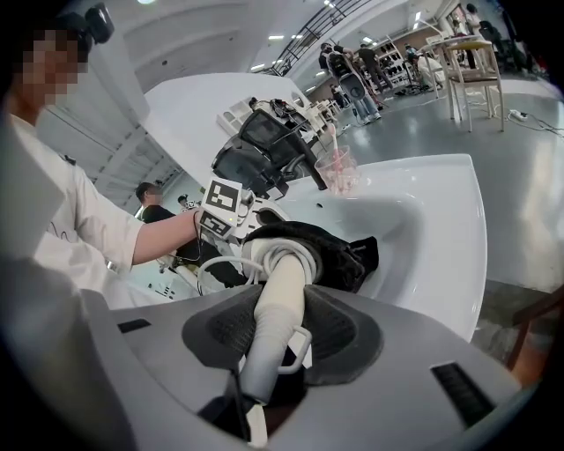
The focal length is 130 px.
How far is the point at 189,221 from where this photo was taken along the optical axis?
10.17 inches

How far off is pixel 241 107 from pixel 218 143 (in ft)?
3.670

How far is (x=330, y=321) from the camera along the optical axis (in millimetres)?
71

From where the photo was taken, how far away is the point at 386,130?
132.1cm

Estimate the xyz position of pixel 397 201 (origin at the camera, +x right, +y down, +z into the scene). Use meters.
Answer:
(0.201, -0.035, 0.192)

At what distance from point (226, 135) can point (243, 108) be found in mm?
823

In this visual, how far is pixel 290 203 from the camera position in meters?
0.504

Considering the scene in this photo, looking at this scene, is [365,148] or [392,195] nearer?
[392,195]

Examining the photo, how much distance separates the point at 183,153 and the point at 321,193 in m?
2.250

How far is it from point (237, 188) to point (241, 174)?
60.64 inches

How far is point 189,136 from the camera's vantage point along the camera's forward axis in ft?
6.088

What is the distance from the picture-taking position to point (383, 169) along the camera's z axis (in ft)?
0.802

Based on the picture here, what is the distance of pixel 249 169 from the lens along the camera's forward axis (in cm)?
154.3

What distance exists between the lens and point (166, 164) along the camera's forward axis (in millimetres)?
3055

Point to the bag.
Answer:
(339, 250)

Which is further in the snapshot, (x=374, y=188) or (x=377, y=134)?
(x=377, y=134)

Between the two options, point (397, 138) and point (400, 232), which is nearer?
point (400, 232)

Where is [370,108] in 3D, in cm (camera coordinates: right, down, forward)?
(141.8, -183.4, 156.3)
